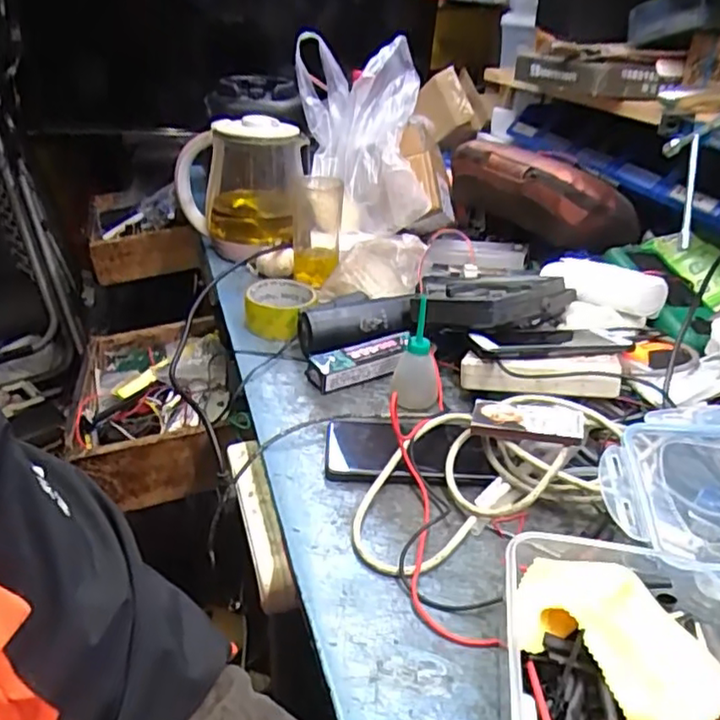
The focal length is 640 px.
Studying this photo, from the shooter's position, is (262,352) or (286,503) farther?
(262,352)

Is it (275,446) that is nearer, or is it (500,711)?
(500,711)

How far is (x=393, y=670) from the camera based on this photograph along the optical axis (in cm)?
39.8

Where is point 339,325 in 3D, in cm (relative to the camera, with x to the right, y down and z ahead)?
(-2.3, -3.8, 71.9)

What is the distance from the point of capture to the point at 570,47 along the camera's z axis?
2.710 ft

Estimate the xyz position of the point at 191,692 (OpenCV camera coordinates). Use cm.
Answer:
(-7.9, 15.6, 30.0)

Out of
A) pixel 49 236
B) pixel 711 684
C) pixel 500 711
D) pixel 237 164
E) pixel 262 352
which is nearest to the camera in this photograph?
pixel 711 684

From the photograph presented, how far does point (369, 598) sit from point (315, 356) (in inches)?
11.66

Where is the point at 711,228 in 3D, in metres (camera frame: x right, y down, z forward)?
(0.456, -0.170, 0.829)

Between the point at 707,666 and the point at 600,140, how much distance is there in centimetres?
80.3

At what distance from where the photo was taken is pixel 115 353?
100.5 cm

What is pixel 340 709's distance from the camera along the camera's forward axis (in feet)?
1.235

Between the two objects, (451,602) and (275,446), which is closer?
(451,602)

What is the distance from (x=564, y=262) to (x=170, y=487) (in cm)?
57.6

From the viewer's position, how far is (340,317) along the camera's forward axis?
72.9 centimetres

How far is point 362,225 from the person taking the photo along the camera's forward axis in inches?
37.21

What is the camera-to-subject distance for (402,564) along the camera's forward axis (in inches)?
18.44

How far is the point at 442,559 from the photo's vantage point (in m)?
0.478

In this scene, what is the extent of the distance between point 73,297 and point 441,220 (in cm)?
139.8

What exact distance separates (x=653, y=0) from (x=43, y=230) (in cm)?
159.0

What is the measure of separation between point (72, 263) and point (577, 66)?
1570 millimetres

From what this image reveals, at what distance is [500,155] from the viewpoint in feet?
2.918

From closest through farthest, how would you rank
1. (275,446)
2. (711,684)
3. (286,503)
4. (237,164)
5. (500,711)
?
1. (711,684)
2. (500,711)
3. (286,503)
4. (275,446)
5. (237,164)
